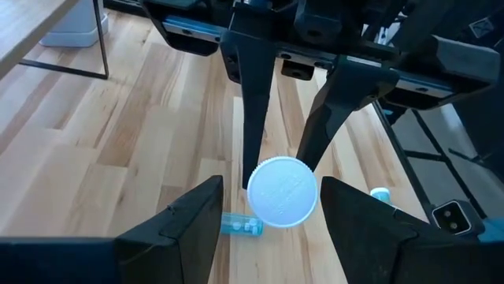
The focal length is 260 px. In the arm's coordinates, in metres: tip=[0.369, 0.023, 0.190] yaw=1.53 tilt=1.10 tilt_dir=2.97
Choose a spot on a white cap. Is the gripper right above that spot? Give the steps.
White cap: at (282, 192)
Spot straight below the gripper: (277, 188)
Gap right in the image ~ -0.004 m
Gap up in the image ~ -0.010 m
Image right, in the arm's axes = (cos(yaw), sin(yaw)) = (cos(1.53), sin(1.53)) = (0.041, 0.999)
Image up, in the arm's axes = (-sin(yaw), cos(yaw)) = (-0.999, 0.041)
Move = gap right * image right + gap up * image up = -0.004 * (0.041, 0.999) + (-0.010) * (-0.999, 0.041) = (0.010, -0.004) m
Target = tip + move = (0.369, 0.023) + (0.010, -0.004) = (0.379, 0.019) m
Length of the move = sqrt(0.010**2 + (-0.004)**2) = 0.011 m
Lined up (within 0.02 m)? 0.011 < 0.02, so yes
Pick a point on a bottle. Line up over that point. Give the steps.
Bottle: at (239, 224)
Spot straight below the gripper: (277, 188)
Gap right in the image ~ 0.020 m, ignoring height (the point only appears left of the landing spot because of the viewpoint)
Gap up in the image ~ 0.072 m, ignoring height (the point only appears below the landing spot because of the viewpoint)
Image right, in the arm's axes = (cos(yaw), sin(yaw)) = (cos(1.53), sin(1.53)) = (0.041, 0.999)
Image up, in the arm's axes = (-sin(yaw), cos(yaw)) = (-0.999, 0.041)
Move = gap right * image right + gap up * image up = 0.020 * (0.041, 0.999) + 0.072 * (-0.999, 0.041) = (-0.071, 0.023) m
Target = tip + move = (0.369, 0.023) + (-0.071, 0.023) = (0.298, 0.046) m
Length of the move = sqrt((-0.071)**2 + 0.023**2) = 0.075 m
Lined up before the move (within 0.02 m)? 0.075 >= 0.02, so no
